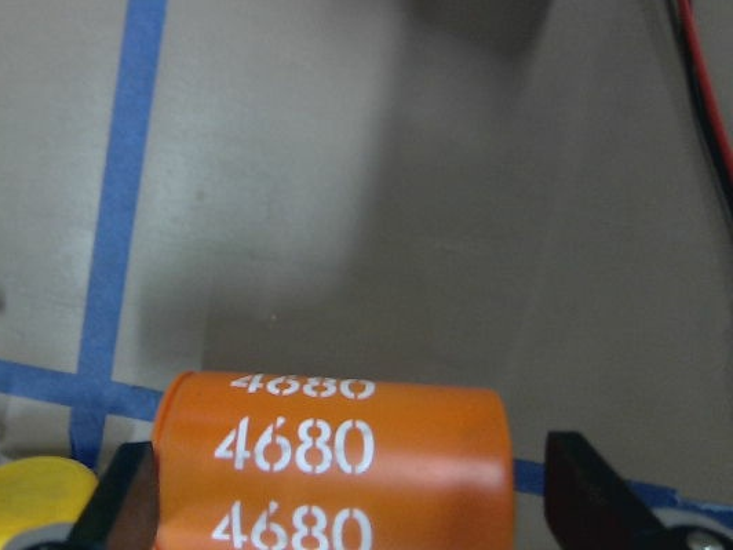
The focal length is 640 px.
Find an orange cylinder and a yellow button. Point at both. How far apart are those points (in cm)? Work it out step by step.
Orange cylinder: at (274, 461), depth ≈ 13.8 cm
Yellow button: at (31, 494), depth ≈ 16.7 cm
Offset across the image ≈ 6.8 cm
Depth offset = 16.7 - 13.8 = 2.9 cm
Distance = sqrt(offset across the image^2 + depth offset^2) = sqrt(6.8^2 + 2.9^2) = 7.4 cm
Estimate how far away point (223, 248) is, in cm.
17.9
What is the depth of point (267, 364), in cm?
18.4
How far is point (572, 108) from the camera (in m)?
0.173
